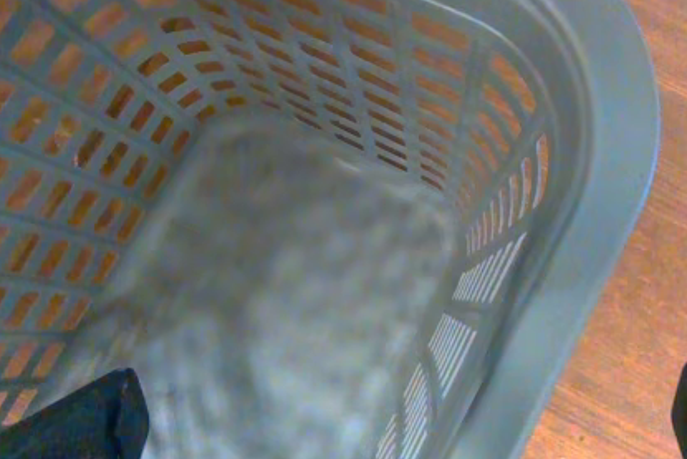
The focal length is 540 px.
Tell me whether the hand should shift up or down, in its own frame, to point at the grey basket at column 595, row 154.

Up

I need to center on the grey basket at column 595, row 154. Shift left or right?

Right

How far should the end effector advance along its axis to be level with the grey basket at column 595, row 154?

Approximately 6.1 cm

